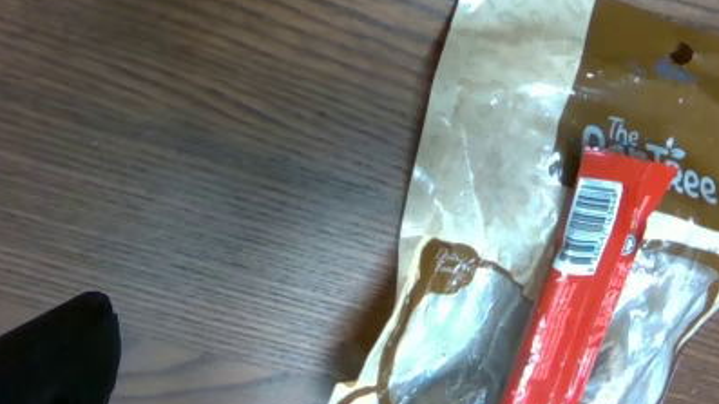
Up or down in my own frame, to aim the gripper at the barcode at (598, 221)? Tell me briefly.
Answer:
Move the gripper down.
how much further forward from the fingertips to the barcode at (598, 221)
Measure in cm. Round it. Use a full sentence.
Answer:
The approach depth from the fingertips to the barcode at (598, 221) is about 8 centimeters.
